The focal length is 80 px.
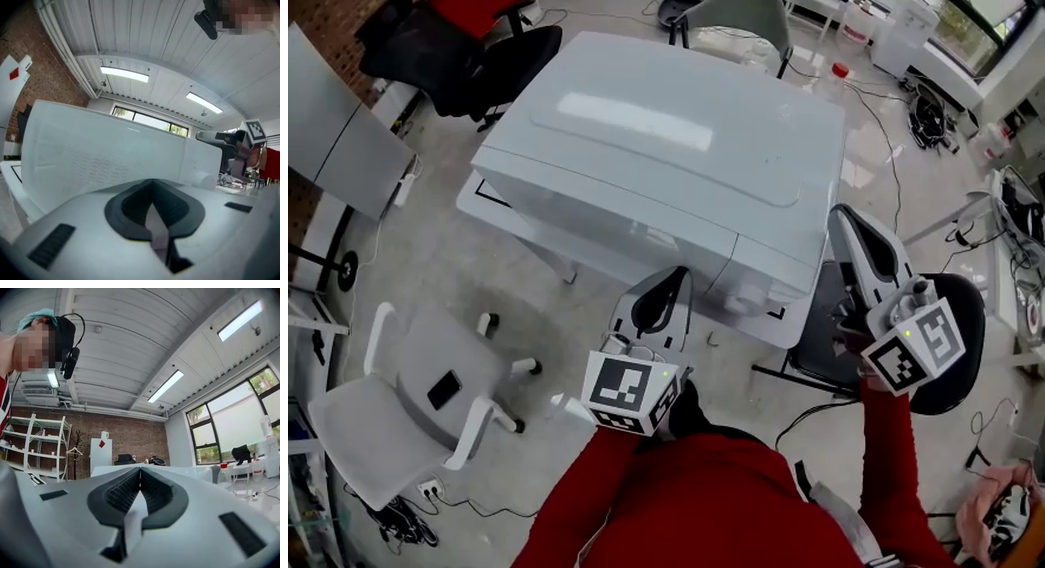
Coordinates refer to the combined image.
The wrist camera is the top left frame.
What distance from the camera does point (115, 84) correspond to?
242.6 cm

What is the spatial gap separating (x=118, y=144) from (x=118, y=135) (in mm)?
12

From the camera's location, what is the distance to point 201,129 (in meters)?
3.226

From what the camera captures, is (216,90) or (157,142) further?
(216,90)

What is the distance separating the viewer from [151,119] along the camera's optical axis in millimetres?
3354

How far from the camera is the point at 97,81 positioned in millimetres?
2408

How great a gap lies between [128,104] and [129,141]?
10.937ft

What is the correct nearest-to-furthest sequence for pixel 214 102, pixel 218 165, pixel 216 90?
pixel 218 165 → pixel 216 90 → pixel 214 102

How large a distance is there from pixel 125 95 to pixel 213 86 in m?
2.828

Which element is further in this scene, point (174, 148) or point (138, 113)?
point (138, 113)

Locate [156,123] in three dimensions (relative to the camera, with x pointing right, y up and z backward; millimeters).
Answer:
(687, 678, -3348)

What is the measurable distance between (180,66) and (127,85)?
1651 millimetres

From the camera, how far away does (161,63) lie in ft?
4.160

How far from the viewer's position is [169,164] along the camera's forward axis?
10.7cm

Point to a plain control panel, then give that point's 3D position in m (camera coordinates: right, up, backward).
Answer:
[203, 159], at (0.100, -0.032, -0.108)

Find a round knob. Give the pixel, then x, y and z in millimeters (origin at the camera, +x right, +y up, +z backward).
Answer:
(200, 180), at (85, -59, -93)

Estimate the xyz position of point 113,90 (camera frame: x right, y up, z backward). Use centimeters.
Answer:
(-101.4, 181.5, -276.6)

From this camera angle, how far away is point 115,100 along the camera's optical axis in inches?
121.42

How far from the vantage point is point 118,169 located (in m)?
0.117
